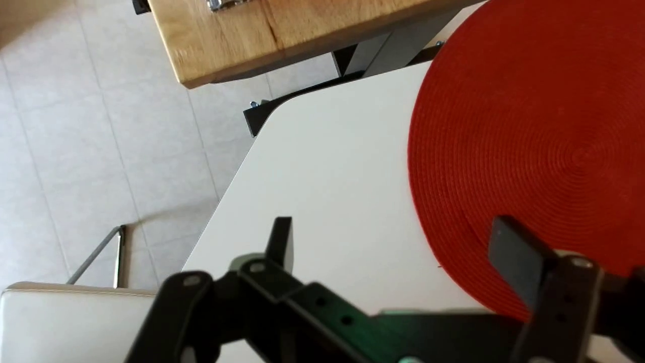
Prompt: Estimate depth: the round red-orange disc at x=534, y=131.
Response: 376 mm

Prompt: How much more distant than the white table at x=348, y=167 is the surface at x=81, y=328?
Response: 189 mm

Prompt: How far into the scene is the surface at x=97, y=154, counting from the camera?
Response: 1121 mm

